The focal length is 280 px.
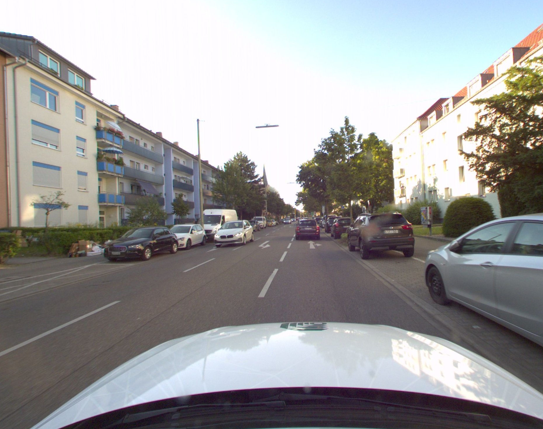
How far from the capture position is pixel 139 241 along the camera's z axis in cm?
1256

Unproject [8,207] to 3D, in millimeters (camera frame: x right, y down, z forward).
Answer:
(-16317, -402, 19647)

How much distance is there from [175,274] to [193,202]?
42389mm

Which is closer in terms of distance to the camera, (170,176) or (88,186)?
(88,186)

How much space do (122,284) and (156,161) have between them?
3340cm

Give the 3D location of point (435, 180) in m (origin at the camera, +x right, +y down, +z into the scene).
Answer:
(17.74, -3.57, 28.82)

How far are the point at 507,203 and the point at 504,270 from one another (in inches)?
561

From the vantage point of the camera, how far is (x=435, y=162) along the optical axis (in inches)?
1130

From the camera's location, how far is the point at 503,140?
11.0 m

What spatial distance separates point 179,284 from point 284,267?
10.0 feet

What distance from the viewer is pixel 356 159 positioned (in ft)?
55.2

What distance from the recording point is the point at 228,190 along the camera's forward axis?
93.3ft

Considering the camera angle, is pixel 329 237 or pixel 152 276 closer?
pixel 152 276

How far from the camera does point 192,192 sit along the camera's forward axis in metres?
49.4

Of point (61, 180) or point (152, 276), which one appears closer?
point (152, 276)

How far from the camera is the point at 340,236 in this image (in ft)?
58.3

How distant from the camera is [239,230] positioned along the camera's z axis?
58.4 ft

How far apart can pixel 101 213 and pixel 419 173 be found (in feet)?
114

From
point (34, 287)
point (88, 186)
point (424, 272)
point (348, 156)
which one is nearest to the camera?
point (424, 272)

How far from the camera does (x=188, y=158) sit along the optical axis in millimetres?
48790

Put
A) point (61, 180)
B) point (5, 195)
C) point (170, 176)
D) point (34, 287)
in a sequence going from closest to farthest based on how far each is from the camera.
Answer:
point (34, 287) → point (5, 195) → point (61, 180) → point (170, 176)

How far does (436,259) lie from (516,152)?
27.8 ft

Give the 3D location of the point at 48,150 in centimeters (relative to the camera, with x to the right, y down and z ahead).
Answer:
(-1611, -464, 2261)
